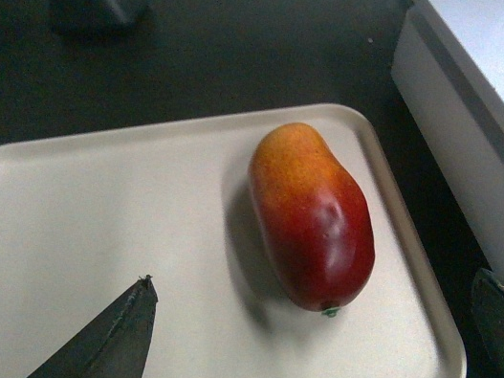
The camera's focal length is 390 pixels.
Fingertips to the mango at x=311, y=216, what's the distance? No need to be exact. 9 cm
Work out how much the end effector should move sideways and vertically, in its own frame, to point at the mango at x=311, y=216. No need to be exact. right 1 cm and down 3 cm
